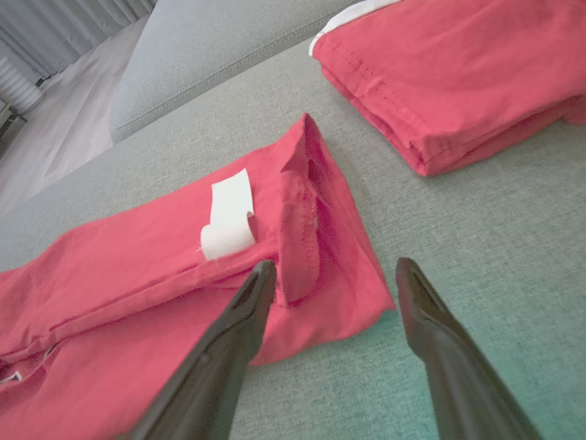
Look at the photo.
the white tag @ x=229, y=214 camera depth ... 17 cm
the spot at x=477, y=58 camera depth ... 15 cm
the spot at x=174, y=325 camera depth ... 17 cm
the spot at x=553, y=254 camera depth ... 12 cm
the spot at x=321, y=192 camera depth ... 17 cm
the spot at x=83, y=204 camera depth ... 31 cm
